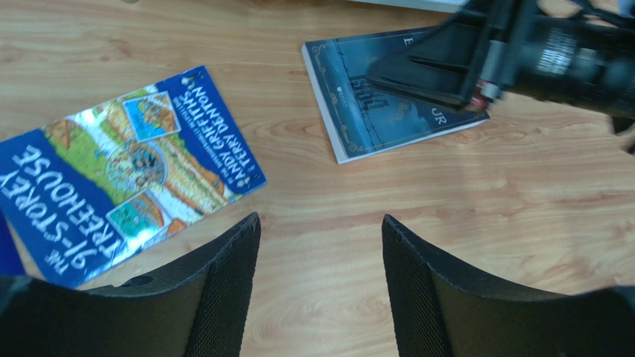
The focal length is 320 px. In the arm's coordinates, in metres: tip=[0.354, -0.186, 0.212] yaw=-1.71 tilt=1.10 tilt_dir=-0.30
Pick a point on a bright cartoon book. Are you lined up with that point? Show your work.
Bright cartoon book: pixel (126, 175)
Spot straight below the gripper: (263, 235)
Error right in the image ≈ -0.127 m
Error up in the image ≈ 0.049 m
Image right, in the arm's axes = (cos(yaw), sin(yaw)) = (cos(-1.71), sin(-1.71)) = (-0.139, -0.990)
Image up, in the arm's axes = (-sin(yaw), cos(yaw)) = (0.990, -0.139)
Move = error right × image right + error up × image up = -0.127 × (-0.139, -0.990) + 0.049 × (0.990, -0.139) = (0.066, 0.119) m
Target = tip + move = (0.354, -0.186) + (0.066, 0.119) = (0.420, -0.067) m
Length of the move = √(0.066² + 0.119²) = 0.136 m
Lined up (within 0.02 m)? 0.136 ≥ 0.02, so no
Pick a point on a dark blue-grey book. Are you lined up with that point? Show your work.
Dark blue-grey book: pixel (387, 112)
Spot straight below the gripper: (263, 235)
Error right in the image ≈ 0.134 m
Error up in the image ≈ 0.145 m
Image right, in the arm's axes = (cos(yaw), sin(yaw)) = (cos(-1.71), sin(-1.71)) = (-0.139, -0.990)
Image up, in the arm's axes = (-sin(yaw), cos(yaw)) = (0.990, -0.139)
Move = error right × image right + error up × image up = 0.134 × (-0.139, -0.990) + 0.145 × (0.990, -0.139) = (0.125, -0.153) m
Target = tip + move = (0.354, -0.186) + (0.125, -0.153) = (0.479, -0.339) m
Length of the move = √(0.125² + (-0.153)²) = 0.198 m
Lined up (within 0.02 m)? 0.198 ≥ 0.02, so no
